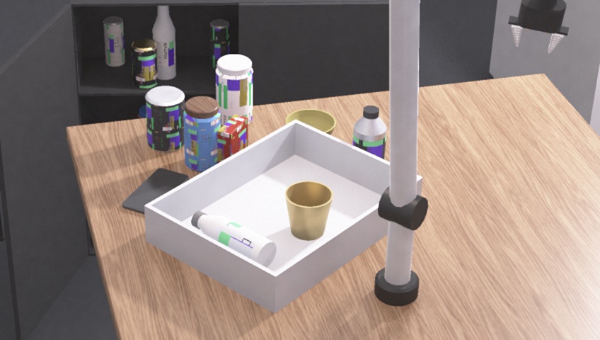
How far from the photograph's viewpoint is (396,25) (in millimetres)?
1955

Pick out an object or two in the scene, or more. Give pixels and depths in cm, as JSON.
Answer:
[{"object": "box", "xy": [232, 137], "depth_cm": 254.3}, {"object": "can", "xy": [165, 118], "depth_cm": 259.1}]

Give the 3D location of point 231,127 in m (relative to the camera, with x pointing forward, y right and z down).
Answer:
(2.555, -0.129, -0.080)

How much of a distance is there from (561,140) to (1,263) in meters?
1.826

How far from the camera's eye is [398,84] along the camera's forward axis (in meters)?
2.016

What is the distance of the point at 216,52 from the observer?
3.740 metres

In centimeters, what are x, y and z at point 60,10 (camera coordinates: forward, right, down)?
(346.3, -60.8, -40.3)

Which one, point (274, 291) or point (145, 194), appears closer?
point (274, 291)

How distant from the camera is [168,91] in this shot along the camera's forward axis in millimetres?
2614

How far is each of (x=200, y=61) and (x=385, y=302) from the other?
169.9 cm

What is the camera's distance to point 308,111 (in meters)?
2.716

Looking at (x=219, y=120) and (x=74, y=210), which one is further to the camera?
(x=74, y=210)

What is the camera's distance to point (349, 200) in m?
2.508

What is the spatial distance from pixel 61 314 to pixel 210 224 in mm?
1461

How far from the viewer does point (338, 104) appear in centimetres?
281.3

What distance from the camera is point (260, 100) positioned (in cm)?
367.8

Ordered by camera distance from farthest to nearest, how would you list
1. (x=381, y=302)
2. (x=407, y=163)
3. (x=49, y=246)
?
(x=49, y=246) → (x=381, y=302) → (x=407, y=163)

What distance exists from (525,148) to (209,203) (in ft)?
2.137
